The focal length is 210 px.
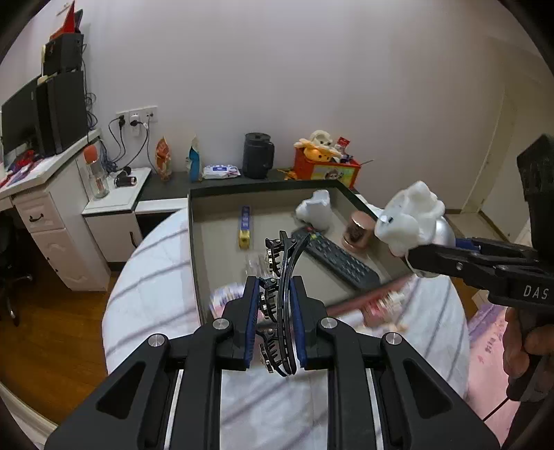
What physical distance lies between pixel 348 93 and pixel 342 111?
0.119 metres

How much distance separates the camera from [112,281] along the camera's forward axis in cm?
93.3

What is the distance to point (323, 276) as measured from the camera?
28.1cm

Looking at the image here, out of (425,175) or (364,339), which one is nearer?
(364,339)

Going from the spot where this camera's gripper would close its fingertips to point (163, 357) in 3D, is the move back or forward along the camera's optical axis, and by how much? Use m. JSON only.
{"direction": "back", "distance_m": 0.076}

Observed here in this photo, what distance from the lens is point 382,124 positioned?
1165 mm

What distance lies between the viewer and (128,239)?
867 mm

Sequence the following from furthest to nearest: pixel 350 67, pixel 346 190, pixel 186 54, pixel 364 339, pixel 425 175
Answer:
pixel 425 175 > pixel 350 67 > pixel 186 54 > pixel 346 190 > pixel 364 339

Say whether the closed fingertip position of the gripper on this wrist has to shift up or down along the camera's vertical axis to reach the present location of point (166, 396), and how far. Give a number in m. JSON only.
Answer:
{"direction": "down", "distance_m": 0.019}

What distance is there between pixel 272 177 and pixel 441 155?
164.3cm

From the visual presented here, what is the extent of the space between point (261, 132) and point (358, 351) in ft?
3.823

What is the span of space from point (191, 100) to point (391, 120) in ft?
4.096

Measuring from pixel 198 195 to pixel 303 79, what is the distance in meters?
0.984

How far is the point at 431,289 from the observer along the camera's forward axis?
0.907 ft

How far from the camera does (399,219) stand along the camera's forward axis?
11.8cm

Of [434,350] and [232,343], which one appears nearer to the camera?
[232,343]

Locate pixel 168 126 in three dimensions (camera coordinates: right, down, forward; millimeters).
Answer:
(-534, -522, 927)

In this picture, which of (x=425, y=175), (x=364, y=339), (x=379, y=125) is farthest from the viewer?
(x=425, y=175)

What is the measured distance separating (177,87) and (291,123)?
643 millimetres

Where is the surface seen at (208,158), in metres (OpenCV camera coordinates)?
(-0.347, -0.380, 1.101)

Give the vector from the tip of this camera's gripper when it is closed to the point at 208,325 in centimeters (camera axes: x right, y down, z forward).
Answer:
(-2.4, 0.3, -5.8)

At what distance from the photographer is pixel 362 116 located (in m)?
1.112

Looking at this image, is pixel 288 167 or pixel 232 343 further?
pixel 288 167

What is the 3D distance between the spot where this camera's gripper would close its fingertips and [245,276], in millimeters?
146

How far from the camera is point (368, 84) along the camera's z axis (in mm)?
970

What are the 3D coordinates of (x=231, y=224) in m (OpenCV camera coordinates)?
(-0.065, -0.005, 0.341)

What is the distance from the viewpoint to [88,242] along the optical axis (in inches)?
29.65
